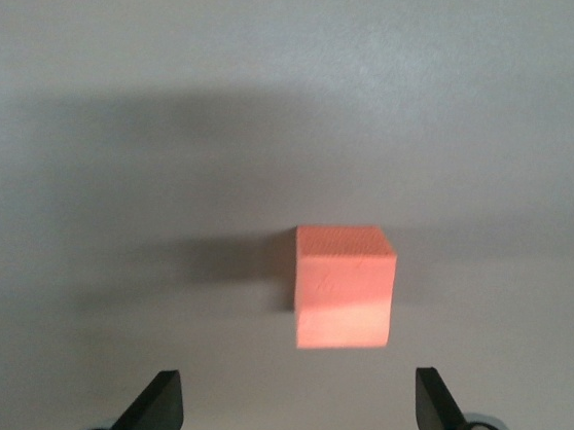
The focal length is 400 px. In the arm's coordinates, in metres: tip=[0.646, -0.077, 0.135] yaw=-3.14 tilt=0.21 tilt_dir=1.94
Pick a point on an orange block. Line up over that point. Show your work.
Orange block: pixel (345, 262)
Going straight down, the gripper lands at: (296, 290)
Gap right in the image ~ 0.029 m
Gap up in the image ~ 0.017 m
Image right, in the arm's axes = (cos(yaw), sin(yaw)) = (cos(-3.14), sin(-3.14)) = (-1.000, -0.002)
Image up, in the arm's axes = (-sin(yaw), cos(yaw)) = (0.002, -1.000)
Move = gap right * image right + gap up * image up = 0.029 * (-1.000, -0.002) + 0.017 * (0.002, -1.000) = (-0.029, -0.017) m
Target = tip + move = (0.646, -0.077) + (-0.029, -0.017) = (0.617, -0.094) m
Distance to move = sqrt((-0.029)**2 + (-0.017)**2) = 0.034 m
Lined up before moving (within 0.02 m)? 0.034 >= 0.02, so no
